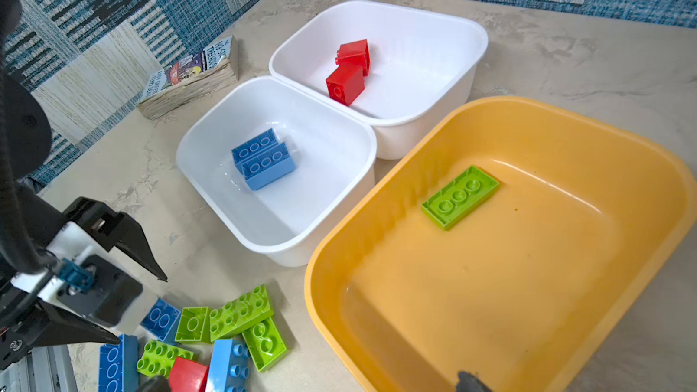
Tell me which is smaller in real life, the green brick seen at [460, 197] or the yellow-orange plastic tub seen at [500, 298].

the green brick

I need the image direction: is the yellow-orange plastic tub seen at [500, 298] up or down from the white tub seen at [428, 49] in this shot?

down

Given the yellow-orange plastic tub seen at [500, 298], is the green brick seen at [460, 197] down or up from it in the picture?

up

Relative to the yellow-orange plastic tub seen at [500, 298], is the white tub seen at [428, 49] closer to or farther from the camera?

farther

To be horizontally centred in the wrist-camera photo, does the green brick seen at [460, 197] need to move right or left?

left

